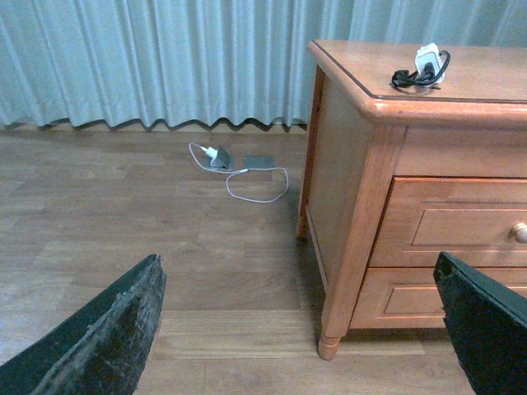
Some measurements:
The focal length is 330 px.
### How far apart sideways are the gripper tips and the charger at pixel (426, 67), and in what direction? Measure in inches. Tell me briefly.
Taken left-right from the claw, the charger at pixel (426, 67) is located 6.6 inches right.

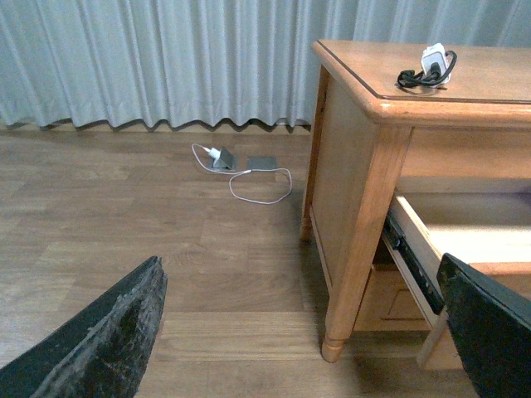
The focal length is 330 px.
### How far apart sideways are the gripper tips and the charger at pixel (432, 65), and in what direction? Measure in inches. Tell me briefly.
Taken left-right from the claw, the charger at pixel (432, 65) is located 6.7 inches right.

